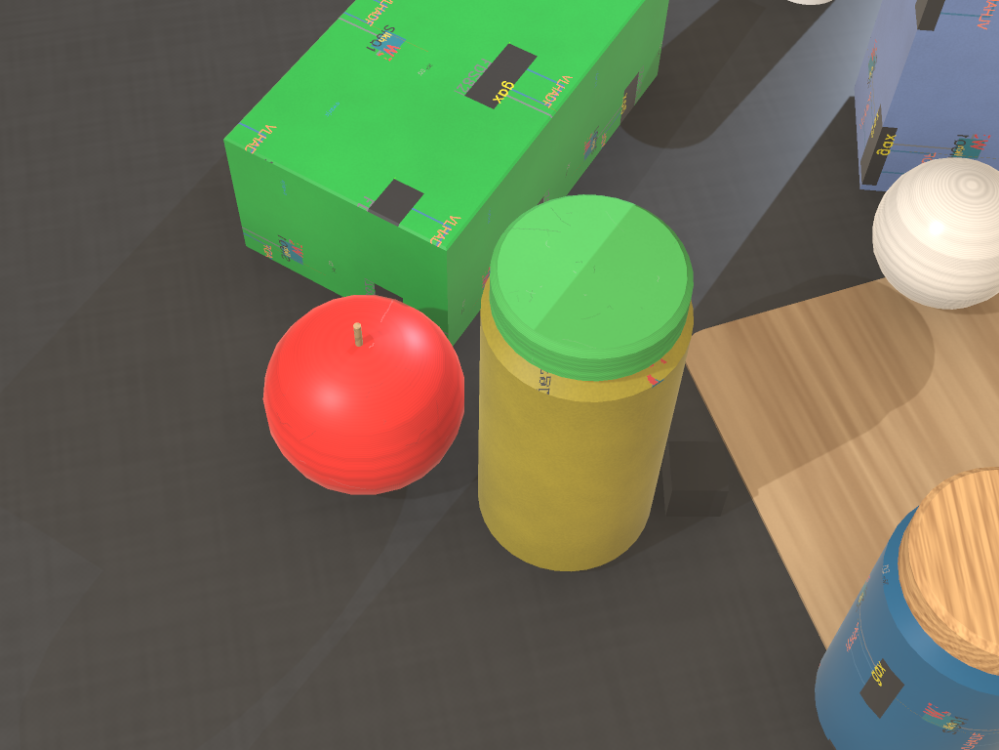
The 3D distance between point (269, 669) and the jar near (579, 377) comes to 16.1 cm.
The distance from the ball near (940, 233) to point (272, 458) is 25.3 cm.
Measured point to point, point (593, 264) and point (324, 356) are 11.2 cm apart.
